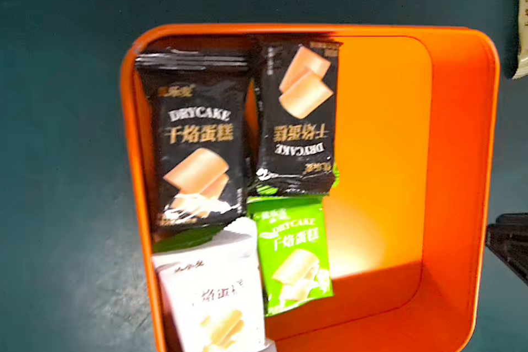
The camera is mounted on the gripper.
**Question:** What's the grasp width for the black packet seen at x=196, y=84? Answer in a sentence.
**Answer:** The estimated width of the black packet seen at x=196, y=84 is 4.1 centimetres.

